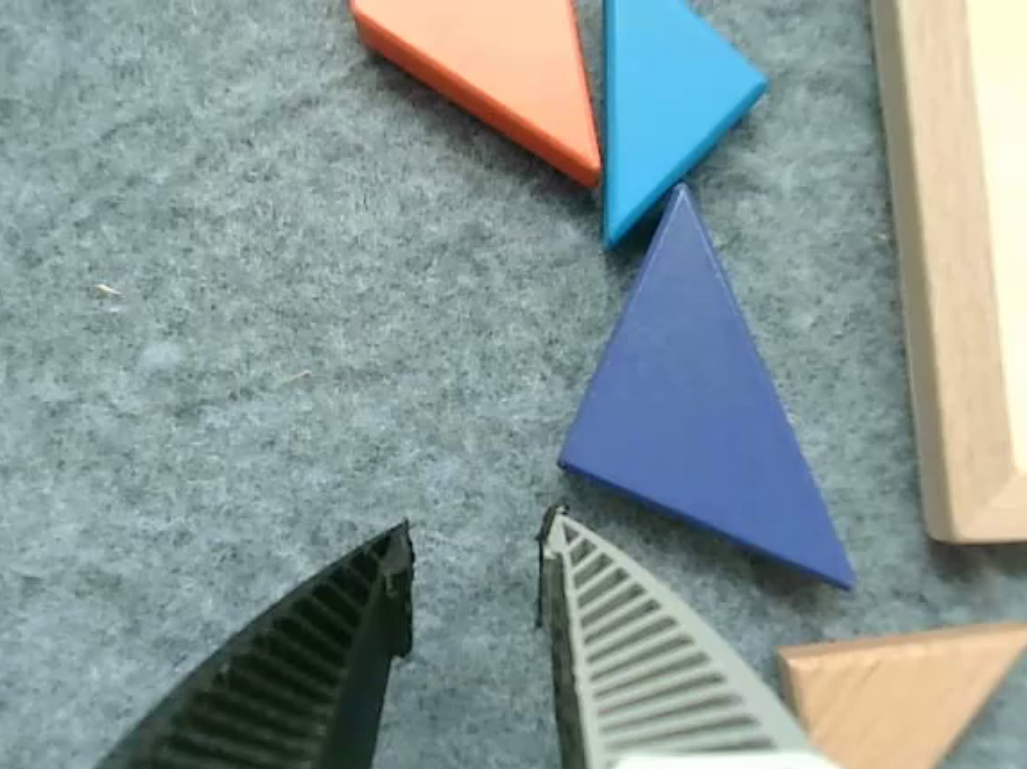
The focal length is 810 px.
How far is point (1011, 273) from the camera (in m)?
0.126
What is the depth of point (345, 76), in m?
0.142
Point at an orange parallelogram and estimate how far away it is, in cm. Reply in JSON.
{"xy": [504, 58], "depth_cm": 12.8}
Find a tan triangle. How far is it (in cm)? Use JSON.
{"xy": [882, 703], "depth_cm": 11.6}
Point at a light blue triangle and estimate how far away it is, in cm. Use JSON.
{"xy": [680, 85], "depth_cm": 12.5}
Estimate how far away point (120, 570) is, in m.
0.142
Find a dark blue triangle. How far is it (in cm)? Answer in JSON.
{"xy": [680, 425], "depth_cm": 12.2}
